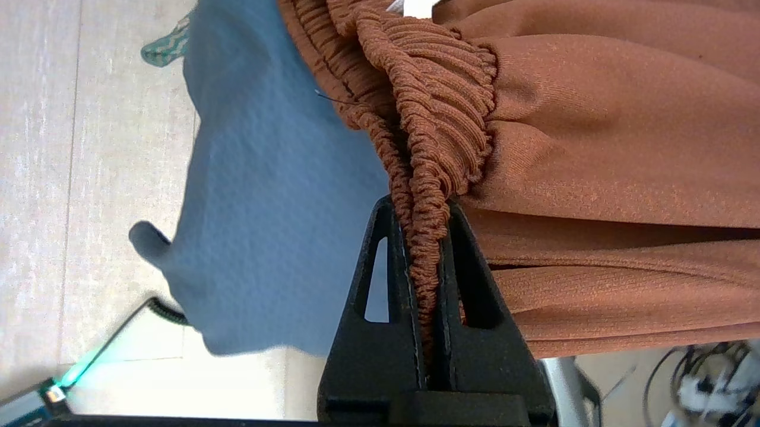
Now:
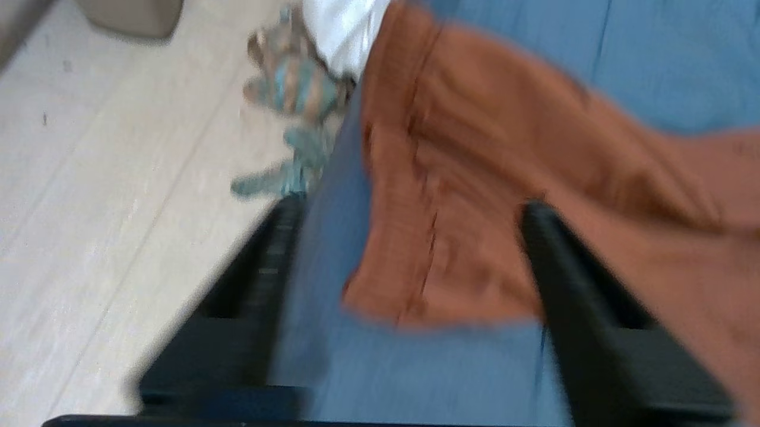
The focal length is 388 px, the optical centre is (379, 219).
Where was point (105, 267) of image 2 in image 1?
[42, 176]
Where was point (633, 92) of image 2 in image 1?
out of view
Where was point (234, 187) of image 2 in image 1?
[146, 57]
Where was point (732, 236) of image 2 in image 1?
out of view
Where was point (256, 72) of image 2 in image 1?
out of view
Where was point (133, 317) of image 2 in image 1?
[97, 217]
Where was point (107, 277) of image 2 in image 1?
[49, 185]
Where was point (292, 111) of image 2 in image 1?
out of view
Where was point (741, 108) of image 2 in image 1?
out of view
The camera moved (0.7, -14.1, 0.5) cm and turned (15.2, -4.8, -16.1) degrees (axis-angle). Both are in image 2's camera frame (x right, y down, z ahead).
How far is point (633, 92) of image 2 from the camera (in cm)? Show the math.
In image 1: out of view, so can't triangulate
Estimated depth: about 38.4 cm
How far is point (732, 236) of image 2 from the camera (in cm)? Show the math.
In image 1: out of view, so can't triangulate
Estimated depth: about 34.3 cm
